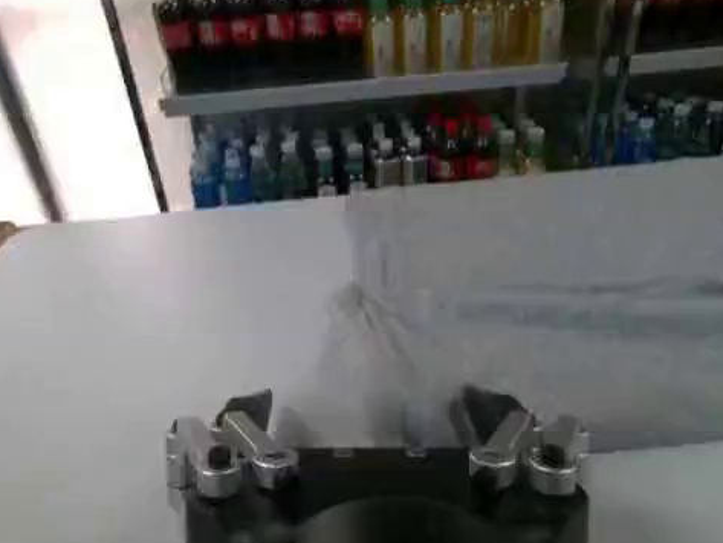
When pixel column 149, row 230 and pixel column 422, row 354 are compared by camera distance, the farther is pixel column 149, row 230.
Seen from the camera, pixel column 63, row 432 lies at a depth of 9 inches.
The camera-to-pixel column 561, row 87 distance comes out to 46 inches.
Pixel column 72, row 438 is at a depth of 9 inches.
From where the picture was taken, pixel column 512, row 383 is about 9 inches away.
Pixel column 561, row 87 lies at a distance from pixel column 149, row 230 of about 42 inches.
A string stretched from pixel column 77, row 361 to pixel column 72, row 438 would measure 2 inches.
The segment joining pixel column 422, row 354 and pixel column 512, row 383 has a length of 2 inches.
